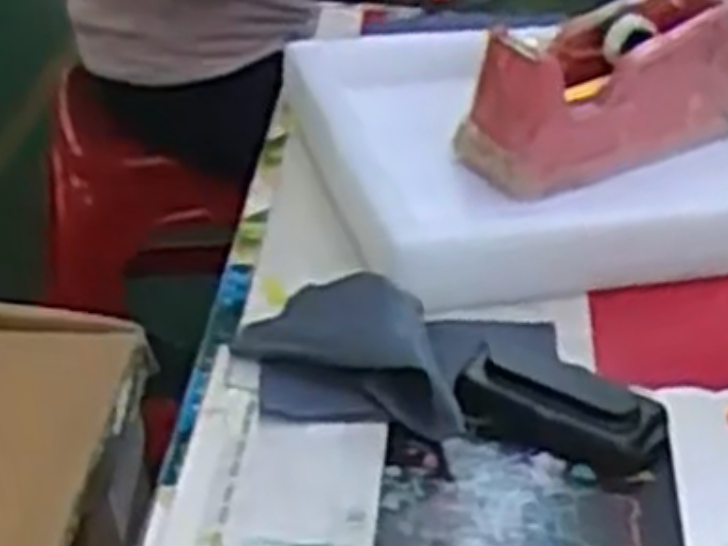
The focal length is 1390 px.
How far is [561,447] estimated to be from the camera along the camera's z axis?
0.698m

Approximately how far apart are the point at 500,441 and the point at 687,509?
0.103 metres

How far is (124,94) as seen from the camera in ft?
5.402

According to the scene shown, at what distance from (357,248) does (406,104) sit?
0.221 meters

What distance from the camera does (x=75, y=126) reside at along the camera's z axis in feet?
5.685

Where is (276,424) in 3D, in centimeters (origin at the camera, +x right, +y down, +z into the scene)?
(-4.5, 7.8, 71.5)

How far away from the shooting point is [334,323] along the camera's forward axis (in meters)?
0.751

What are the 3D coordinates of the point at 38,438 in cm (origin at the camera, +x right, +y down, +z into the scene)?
(-20.6, 10.5, 88.6)

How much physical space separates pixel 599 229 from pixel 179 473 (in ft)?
0.961

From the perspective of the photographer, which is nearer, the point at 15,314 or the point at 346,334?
the point at 346,334

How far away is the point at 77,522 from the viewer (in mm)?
736

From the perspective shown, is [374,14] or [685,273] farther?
[374,14]

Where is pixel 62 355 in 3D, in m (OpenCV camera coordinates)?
(-0.189, 0.052, 0.882)

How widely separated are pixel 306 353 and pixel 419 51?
1.243ft

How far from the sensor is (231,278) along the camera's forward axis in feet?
2.721

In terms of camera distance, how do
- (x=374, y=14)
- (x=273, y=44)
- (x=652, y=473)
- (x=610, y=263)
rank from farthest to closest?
(x=273, y=44) > (x=374, y=14) > (x=610, y=263) > (x=652, y=473)

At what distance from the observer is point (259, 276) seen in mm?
824

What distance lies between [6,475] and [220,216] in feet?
2.597

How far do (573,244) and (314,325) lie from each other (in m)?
0.170

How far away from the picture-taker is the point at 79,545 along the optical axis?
748 mm

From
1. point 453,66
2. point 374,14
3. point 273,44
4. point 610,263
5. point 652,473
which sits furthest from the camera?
point 273,44

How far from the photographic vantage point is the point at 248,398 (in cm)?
72.8
